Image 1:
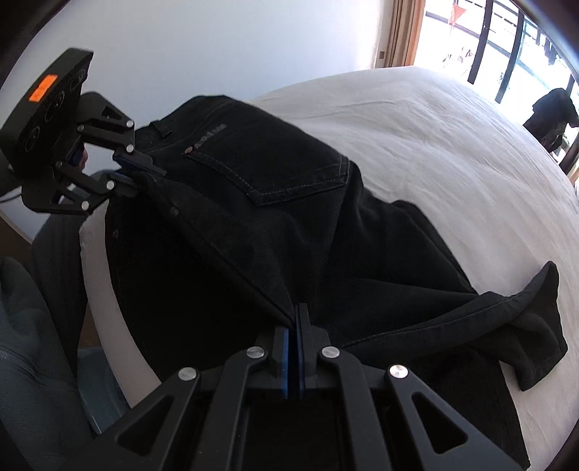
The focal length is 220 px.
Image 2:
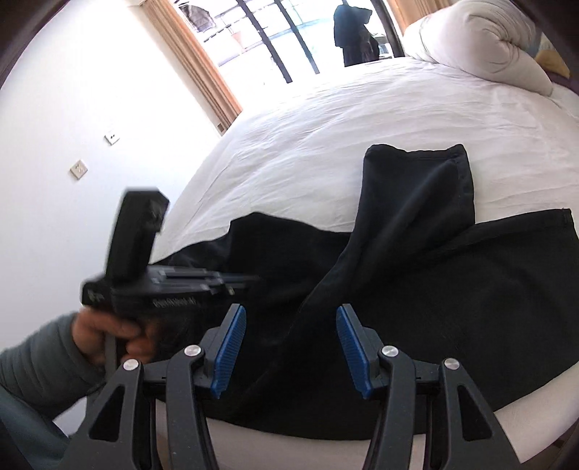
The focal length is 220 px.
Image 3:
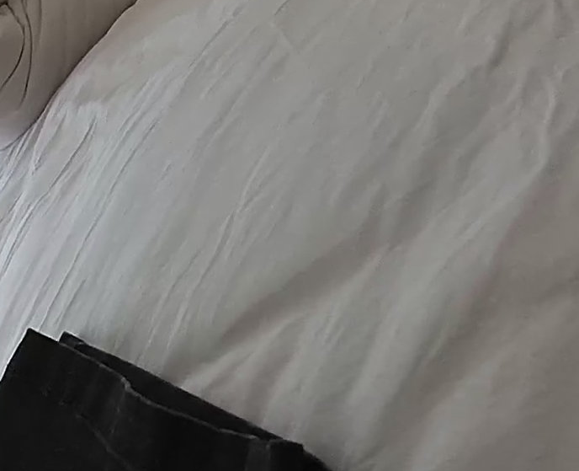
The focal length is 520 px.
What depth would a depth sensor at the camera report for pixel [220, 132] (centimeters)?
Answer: Roughly 26.6 cm
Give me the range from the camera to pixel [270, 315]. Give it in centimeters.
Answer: Roughly 16.4 cm
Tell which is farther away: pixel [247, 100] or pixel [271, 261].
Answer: Pixel [247, 100]
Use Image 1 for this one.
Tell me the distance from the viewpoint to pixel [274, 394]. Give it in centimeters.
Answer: Roughly 6.4 cm
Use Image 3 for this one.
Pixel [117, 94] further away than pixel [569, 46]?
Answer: Yes
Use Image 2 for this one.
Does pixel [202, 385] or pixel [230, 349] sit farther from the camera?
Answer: Pixel [230, 349]
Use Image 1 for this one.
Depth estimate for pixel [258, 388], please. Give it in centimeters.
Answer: Roughly 6.4 cm
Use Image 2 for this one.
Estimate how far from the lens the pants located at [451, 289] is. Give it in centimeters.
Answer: Roughly 15.4 cm
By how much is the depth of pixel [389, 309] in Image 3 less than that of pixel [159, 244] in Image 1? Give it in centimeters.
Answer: 3.6 cm
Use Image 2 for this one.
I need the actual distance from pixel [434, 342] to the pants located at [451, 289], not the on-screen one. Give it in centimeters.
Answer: Roughly 5.0 cm
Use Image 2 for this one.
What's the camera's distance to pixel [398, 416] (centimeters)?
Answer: Roughly 4.5 cm
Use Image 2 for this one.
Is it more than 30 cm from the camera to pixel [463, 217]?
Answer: No
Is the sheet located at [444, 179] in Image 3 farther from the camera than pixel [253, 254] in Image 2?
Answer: No
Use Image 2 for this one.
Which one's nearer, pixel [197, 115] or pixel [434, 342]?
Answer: Pixel [434, 342]
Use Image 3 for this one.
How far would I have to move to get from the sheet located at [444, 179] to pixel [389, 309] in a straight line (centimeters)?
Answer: Roughly 4.6 cm
